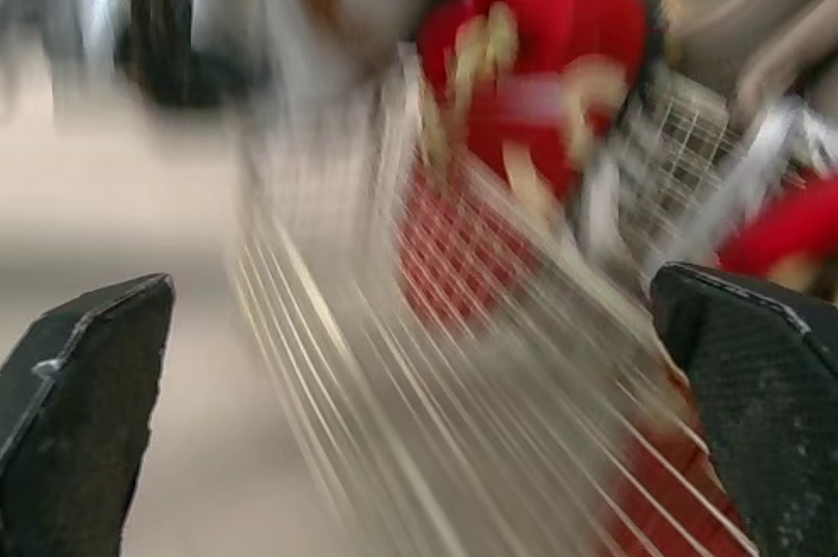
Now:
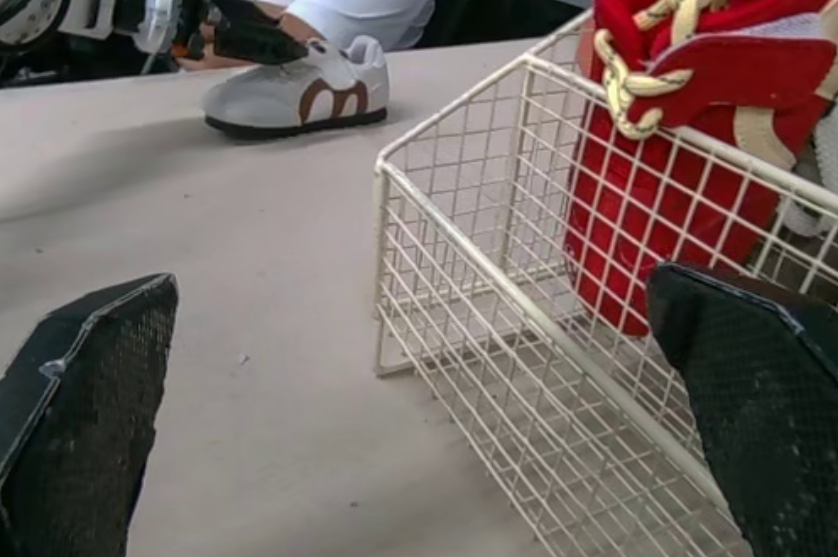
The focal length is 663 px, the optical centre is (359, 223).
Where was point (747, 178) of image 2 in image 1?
[502, 215]
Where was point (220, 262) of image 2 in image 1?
[127, 245]
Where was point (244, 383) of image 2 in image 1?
hidden
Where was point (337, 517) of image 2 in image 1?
[183, 466]
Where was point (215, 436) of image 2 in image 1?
hidden
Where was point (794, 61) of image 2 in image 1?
[543, 128]
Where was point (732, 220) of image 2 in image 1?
[496, 246]
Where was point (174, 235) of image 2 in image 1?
[91, 217]
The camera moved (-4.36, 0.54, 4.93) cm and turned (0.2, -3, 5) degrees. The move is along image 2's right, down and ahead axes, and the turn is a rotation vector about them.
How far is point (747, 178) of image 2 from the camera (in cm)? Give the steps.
In image 1: (502, 215)
Lens distortion: small
Without the rotation = (502, 215) rotated by (-0.2, 3, -5) degrees = (538, 203)
Disparity in x = 538 - 747 = -209 px
Pixels from centre = 538 - 359 = 179 px
Depth = (focal length * move right - pixels from centre * move ahead) / disparity = (663 * (-4.36) - 179 * 4.93) / (-209) = (-2890.68 - 882.47) / (-209) = -3773.15 / (-209) = 18.1 cm
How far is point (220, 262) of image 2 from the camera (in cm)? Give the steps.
In image 1: (127, 245)
Lens distortion: small
Without the rotation = (127, 245) rotated by (-0.2, 3, -5) degrees = (168, 265)
Disparity in x = 168 - 220 = -52 px
Pixels from centre = 168 - 359 = -191 px
Depth = (focal length * move right - pixels from centre * move ahead) / disparity = (663 * (-4.36) - (-191) * 4.93) / (-52) = (-2890.68 - (-941.63)) / (-52) = -1949.05 / (-52) = 37.5 cm
